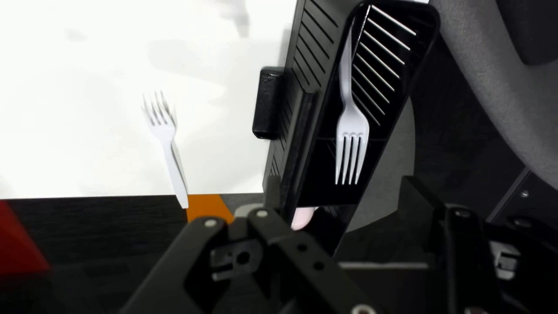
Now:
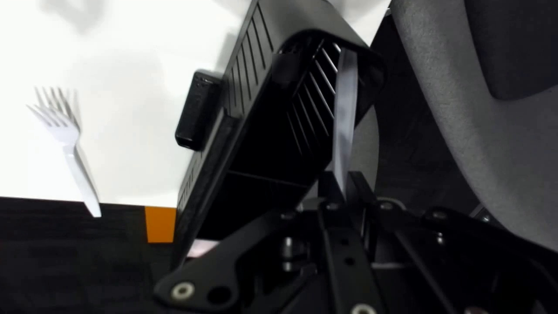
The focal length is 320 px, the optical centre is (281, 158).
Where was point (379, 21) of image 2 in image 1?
out of view
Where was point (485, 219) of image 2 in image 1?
[524, 194]
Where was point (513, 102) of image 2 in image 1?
[544, 66]
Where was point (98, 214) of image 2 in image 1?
[186, 205]
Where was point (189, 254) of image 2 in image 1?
[291, 218]
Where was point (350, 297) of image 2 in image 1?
on the gripper
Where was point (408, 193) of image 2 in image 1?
[441, 176]
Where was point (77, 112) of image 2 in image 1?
[174, 112]
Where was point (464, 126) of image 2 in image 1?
[502, 91]
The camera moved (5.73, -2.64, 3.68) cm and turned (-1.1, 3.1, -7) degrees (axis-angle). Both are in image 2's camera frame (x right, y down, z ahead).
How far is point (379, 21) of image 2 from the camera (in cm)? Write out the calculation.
In image 1: out of view, so can't triangulate
Depth by eye ≈ 25.4 cm
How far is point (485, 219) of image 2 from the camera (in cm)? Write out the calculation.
In image 1: (524, 194)
Lens distortion: small
Without the rotation = (524, 194) rotated by (1.1, -3.1, 7) degrees = (492, 214)
Disparity in x = 492 - 485 = 7 px, too small to triangulate
Depth by eye ≈ 172.4 cm
